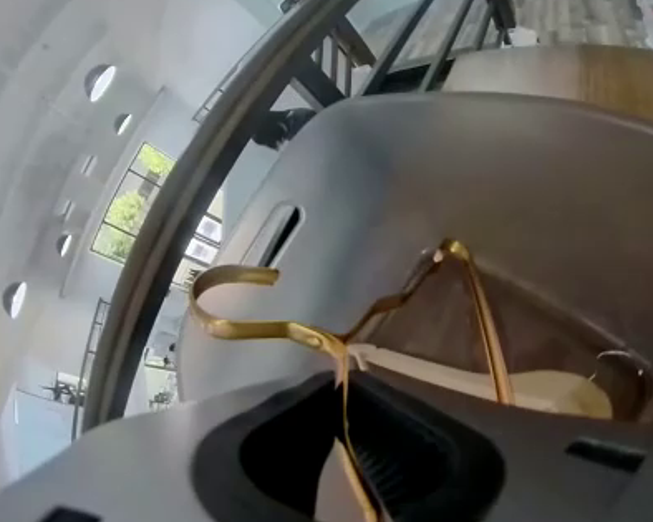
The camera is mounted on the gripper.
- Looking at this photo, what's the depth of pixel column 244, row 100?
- It's roughly 0.34m from the lens.
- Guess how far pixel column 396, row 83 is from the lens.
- That's 1.95m.
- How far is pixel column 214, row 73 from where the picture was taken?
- Its depth is about 3.47m.
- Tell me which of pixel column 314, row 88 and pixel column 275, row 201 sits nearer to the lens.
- Pixel column 275, row 201 is in front.
